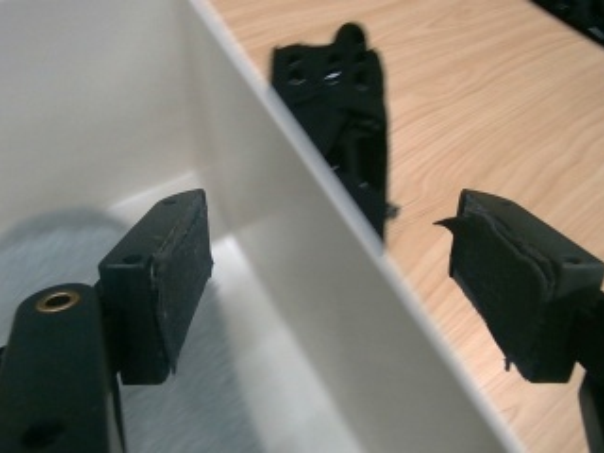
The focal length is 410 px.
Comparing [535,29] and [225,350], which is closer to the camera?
[225,350]

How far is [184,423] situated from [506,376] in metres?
0.202

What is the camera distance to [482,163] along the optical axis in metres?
0.339

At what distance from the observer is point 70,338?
0.203 feet

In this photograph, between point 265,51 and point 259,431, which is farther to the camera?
point 265,51

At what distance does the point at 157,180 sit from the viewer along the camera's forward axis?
27.1 centimetres

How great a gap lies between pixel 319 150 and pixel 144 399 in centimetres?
19.2

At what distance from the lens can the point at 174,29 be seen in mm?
201

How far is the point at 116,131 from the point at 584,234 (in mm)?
350

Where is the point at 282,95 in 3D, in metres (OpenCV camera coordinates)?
(-0.015, -0.101, 0.317)

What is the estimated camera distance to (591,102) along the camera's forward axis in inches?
15.81

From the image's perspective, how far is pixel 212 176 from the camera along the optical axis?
260 mm

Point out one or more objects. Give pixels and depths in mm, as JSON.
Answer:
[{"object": "black glove", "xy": [335, 97], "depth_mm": 325}]

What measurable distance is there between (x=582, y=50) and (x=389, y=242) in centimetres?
34.8

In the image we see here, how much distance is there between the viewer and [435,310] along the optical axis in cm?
27.4

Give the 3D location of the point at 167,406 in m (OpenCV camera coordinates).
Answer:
(-0.071, 0.095, 0.216)

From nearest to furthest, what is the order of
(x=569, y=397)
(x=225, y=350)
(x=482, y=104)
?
(x=225, y=350) < (x=569, y=397) < (x=482, y=104)

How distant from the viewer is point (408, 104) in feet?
1.158
